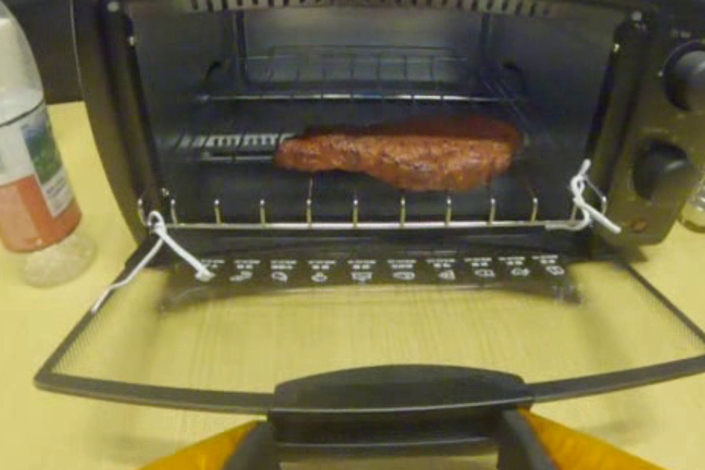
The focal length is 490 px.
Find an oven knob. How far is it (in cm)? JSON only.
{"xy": [698, 76], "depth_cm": 19.4}
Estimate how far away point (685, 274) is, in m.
0.279
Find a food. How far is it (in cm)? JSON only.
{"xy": [427, 152], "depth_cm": 28.1}
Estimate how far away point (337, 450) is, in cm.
13.5
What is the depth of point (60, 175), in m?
0.268
